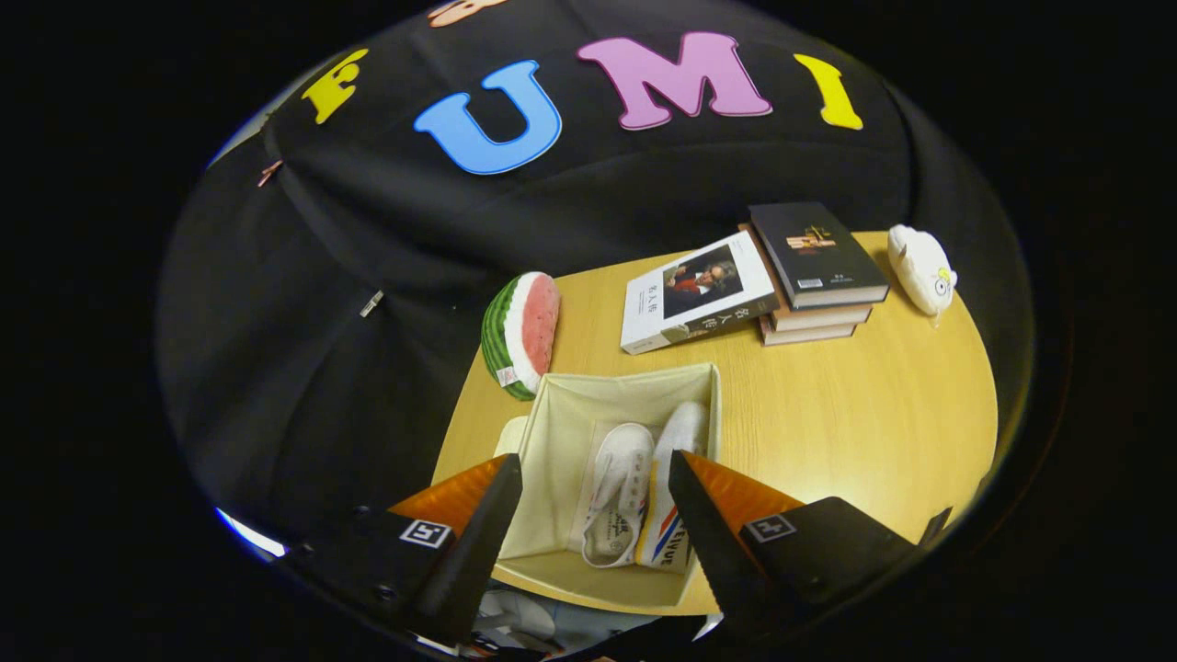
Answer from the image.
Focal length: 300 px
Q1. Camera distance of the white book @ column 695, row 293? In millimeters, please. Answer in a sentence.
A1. The white book @ column 695, row 293 has a depth from the camera of 451 millimeters.

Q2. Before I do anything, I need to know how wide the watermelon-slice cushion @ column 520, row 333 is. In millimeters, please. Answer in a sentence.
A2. Edge to edge, the watermelon-slice cushion @ column 520, row 333 spans 148 millimeters.

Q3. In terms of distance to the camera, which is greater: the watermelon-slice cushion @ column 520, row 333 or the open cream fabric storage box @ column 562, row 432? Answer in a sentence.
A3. Ranking the watermelon-slice cushion @ column 520, row 333 and the open cream fabric storage box @ column 562, row 432 by depth, the farther comes out as the watermelon-slice cushion.

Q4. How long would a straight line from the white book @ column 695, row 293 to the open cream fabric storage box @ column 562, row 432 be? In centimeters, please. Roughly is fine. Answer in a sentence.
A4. The direct distance between the white book @ column 695, row 293 and the open cream fabric storage box @ column 562, row 432 works out to 31 centimeters.

